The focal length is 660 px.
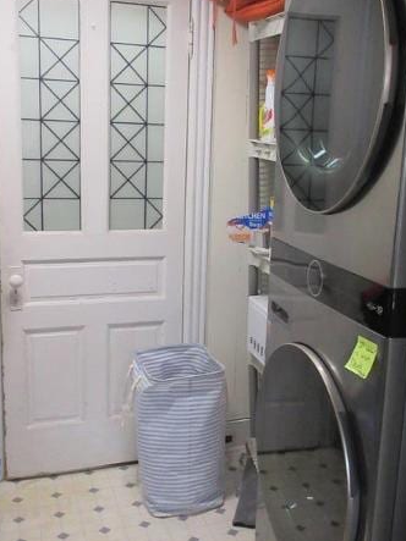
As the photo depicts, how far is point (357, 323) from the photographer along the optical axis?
1392 mm

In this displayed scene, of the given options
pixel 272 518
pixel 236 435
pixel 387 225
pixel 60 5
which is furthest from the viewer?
pixel 236 435

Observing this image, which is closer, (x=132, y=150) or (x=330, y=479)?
(x=330, y=479)

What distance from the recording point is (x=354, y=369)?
1402 mm

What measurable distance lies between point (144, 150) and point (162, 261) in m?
0.47

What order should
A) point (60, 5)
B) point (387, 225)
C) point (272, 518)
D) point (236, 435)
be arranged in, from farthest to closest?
1. point (236, 435)
2. point (60, 5)
3. point (272, 518)
4. point (387, 225)

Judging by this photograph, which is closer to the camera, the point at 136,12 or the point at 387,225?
the point at 387,225

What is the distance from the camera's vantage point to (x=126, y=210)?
2.73m

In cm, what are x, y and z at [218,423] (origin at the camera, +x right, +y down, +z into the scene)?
(6, 59, 250)

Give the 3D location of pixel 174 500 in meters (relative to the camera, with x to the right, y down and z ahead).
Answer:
(-0.11, 0.88, 2.49)

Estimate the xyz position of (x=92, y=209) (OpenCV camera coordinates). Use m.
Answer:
(-0.44, -0.24, 2.66)

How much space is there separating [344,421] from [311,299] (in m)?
0.32

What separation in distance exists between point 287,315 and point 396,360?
46 centimetres

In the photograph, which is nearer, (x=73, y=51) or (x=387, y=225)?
(x=387, y=225)

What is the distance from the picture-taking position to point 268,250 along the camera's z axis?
8.58ft

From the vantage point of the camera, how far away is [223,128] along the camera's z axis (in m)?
2.74

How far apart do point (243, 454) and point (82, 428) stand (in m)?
0.71

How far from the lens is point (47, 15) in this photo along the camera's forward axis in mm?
2495

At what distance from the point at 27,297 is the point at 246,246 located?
930 mm

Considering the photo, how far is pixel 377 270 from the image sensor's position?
4.31 feet

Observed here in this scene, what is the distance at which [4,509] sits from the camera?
2543mm

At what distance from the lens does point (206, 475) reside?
2518mm

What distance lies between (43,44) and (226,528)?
1.94 metres
